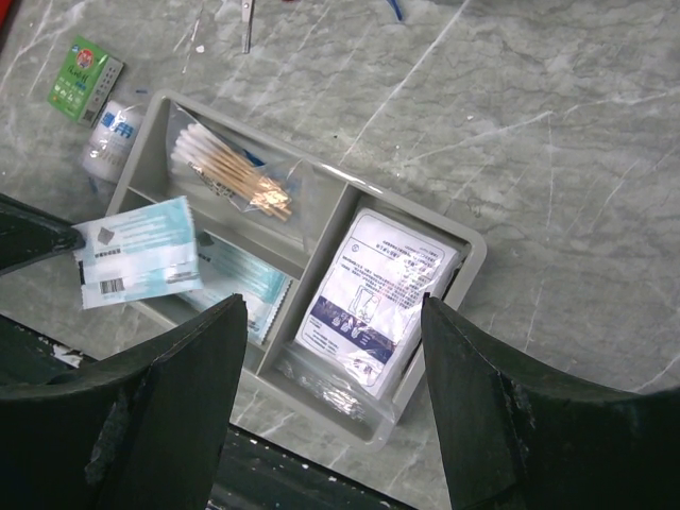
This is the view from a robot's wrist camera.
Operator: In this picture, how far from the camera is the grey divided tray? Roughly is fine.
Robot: About 12 inches.
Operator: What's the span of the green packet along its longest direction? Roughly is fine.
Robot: About 2 inches.
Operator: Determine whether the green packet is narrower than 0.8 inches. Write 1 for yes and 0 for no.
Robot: 0
